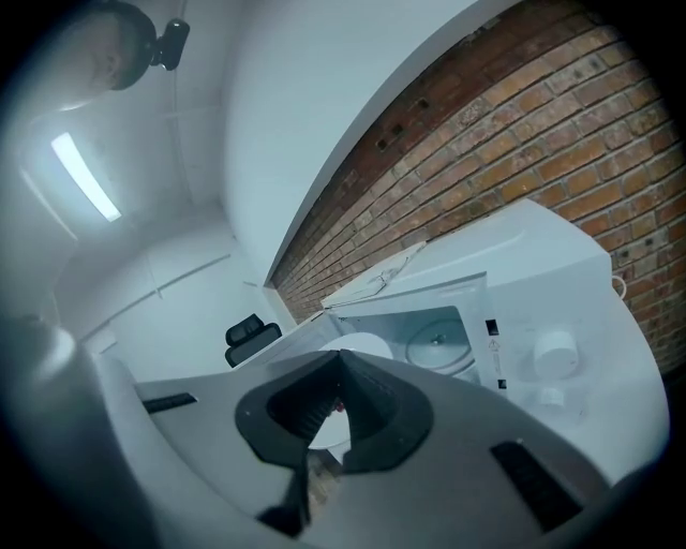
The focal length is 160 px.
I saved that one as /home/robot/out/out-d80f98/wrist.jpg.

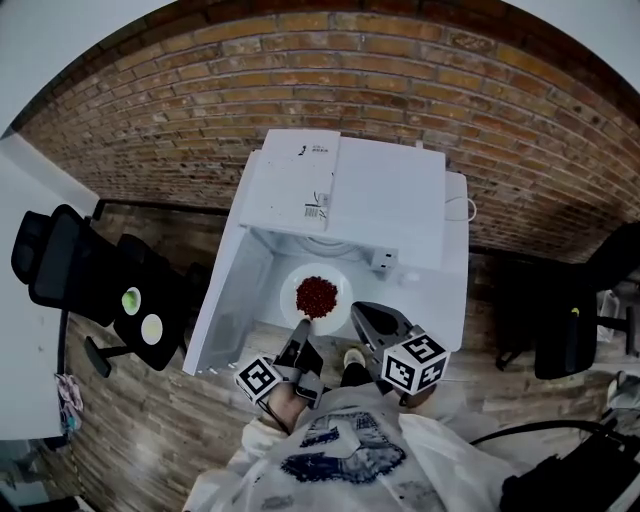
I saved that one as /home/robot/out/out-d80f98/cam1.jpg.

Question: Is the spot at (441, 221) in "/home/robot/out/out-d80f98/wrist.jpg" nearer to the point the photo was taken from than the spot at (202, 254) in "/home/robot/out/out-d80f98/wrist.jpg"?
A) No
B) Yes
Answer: B) Yes

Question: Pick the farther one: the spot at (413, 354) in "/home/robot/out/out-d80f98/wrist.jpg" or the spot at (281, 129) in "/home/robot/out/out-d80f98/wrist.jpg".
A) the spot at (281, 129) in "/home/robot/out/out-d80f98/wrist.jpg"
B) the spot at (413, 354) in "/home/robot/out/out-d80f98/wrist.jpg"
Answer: A) the spot at (281, 129) in "/home/robot/out/out-d80f98/wrist.jpg"

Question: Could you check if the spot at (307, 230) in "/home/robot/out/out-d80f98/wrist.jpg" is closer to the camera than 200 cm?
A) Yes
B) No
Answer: A) Yes

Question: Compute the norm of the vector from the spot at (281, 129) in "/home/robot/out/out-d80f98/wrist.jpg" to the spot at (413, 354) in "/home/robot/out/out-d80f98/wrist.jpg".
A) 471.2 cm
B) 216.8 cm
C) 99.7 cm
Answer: C) 99.7 cm

